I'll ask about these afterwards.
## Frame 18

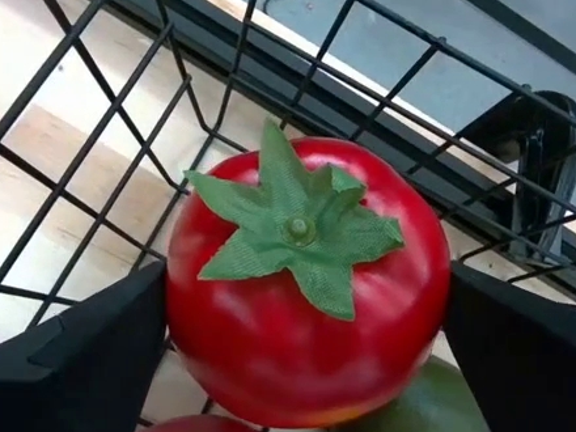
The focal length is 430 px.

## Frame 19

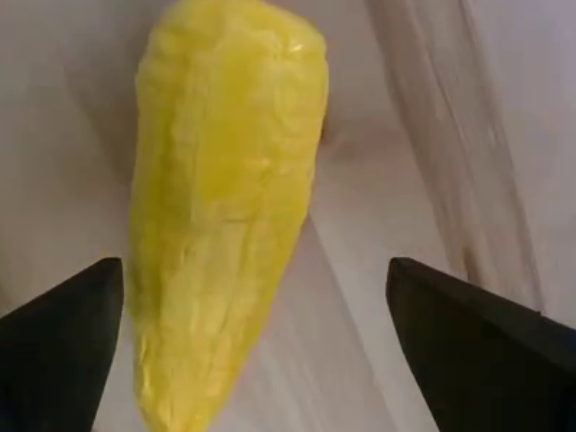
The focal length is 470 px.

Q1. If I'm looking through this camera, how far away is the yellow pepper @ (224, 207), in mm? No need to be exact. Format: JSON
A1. {"value_mm": 90}

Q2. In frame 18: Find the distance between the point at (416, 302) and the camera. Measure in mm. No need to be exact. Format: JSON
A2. {"value_mm": 86}

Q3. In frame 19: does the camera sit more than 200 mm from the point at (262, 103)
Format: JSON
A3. {"value": false}

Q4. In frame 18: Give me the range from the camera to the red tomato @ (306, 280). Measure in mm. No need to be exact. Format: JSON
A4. {"value_mm": 76}

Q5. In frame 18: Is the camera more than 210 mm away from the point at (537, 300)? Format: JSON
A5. {"value": false}

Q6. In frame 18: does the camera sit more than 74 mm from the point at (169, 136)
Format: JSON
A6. {"value": true}

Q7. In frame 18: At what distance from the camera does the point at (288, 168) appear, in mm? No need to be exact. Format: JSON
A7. {"value_mm": 87}

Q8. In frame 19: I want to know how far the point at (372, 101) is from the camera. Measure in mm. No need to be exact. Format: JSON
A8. {"value_mm": 126}

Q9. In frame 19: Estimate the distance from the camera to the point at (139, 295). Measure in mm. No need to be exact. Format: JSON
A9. {"value_mm": 102}

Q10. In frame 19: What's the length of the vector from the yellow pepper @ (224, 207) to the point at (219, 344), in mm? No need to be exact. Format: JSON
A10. {"value_mm": 34}

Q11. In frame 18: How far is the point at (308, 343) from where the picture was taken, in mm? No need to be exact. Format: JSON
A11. {"value_mm": 79}

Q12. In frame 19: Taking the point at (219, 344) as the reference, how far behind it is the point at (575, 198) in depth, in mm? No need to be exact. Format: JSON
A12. {"value_mm": 42}

